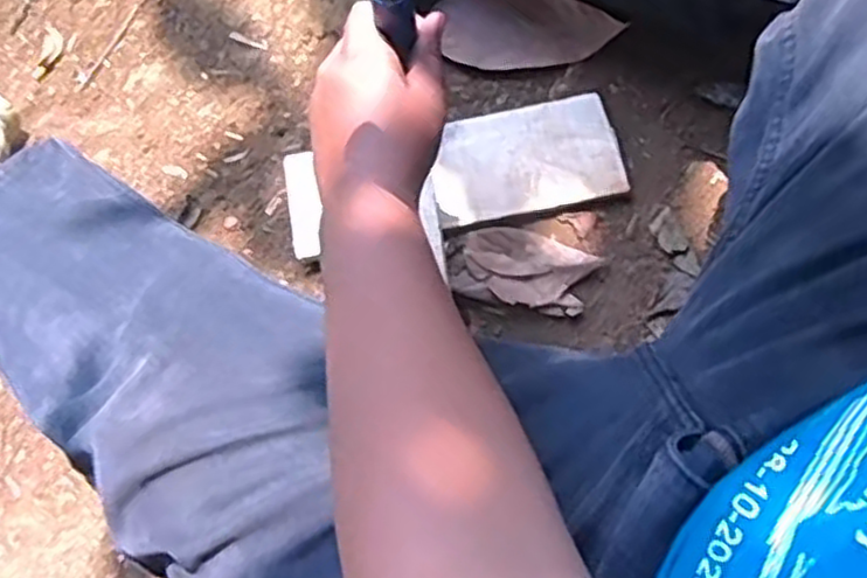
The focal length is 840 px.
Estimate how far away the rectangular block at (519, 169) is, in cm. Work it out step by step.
Endpoints: (433, 182), (618, 143)
Real span: about 15.4 cm
Span in pixels = sqrt((618 - 433)^2 + (182 - 143)^2) = 189 px
Distance from the camera = focal length * real span / span in pixels = 840 * 15.4 / 189 = 68.4 cm
